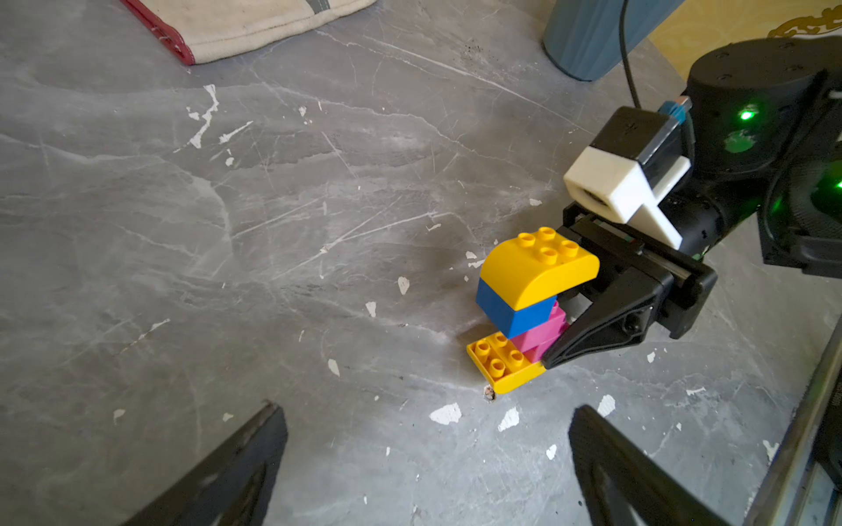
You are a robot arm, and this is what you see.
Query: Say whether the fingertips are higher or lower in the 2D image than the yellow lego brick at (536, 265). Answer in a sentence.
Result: The fingertips are lower in the 2D image.
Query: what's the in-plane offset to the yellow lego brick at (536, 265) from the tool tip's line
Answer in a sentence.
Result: Go 6.1 centimetres right and 1.1 centimetres up.
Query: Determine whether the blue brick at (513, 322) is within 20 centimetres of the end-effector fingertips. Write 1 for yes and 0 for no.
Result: 1
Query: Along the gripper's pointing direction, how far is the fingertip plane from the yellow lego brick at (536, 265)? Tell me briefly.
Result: Approx. 7.6 centimetres.
